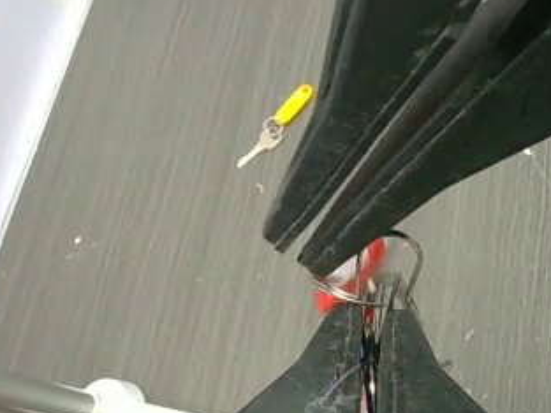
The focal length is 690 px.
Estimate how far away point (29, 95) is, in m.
0.79
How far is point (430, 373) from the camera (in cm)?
10.3
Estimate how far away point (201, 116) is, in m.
0.70
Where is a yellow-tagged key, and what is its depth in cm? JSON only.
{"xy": [301, 94], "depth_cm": 66.3}
